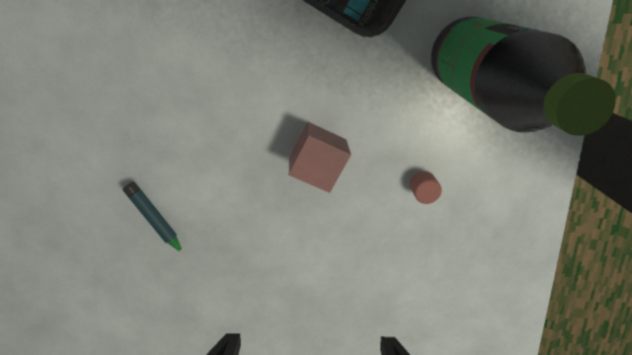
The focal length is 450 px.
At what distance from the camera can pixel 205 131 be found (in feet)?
1.331

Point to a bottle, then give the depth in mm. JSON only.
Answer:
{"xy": [521, 76], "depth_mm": 255}

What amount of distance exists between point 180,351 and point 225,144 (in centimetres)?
25.7

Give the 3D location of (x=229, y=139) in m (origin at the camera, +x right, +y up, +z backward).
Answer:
(-0.078, 0.035, -0.410)

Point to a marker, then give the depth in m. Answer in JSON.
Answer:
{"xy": [152, 215], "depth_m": 0.424}

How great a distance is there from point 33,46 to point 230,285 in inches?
11.14

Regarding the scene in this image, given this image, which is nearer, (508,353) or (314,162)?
(314,162)

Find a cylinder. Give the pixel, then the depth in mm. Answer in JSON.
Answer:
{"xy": [425, 187], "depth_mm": 413}

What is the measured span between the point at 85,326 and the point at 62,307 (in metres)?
0.033

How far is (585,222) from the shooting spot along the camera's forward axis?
137.7 centimetres

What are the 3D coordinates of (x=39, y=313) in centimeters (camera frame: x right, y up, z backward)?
(-29.3, -14.4, -47.9)

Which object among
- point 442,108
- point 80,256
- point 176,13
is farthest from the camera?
point 80,256

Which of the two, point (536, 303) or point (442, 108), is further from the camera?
point (536, 303)

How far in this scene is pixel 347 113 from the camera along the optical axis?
40.5cm

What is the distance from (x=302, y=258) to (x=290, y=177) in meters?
0.092

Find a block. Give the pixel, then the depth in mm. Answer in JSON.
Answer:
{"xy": [319, 157], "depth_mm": 378}

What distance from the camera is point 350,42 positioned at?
380mm

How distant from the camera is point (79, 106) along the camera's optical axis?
392mm

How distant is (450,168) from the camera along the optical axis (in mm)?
431

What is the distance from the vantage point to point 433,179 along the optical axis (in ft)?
1.349

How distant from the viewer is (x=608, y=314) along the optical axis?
5.020 ft
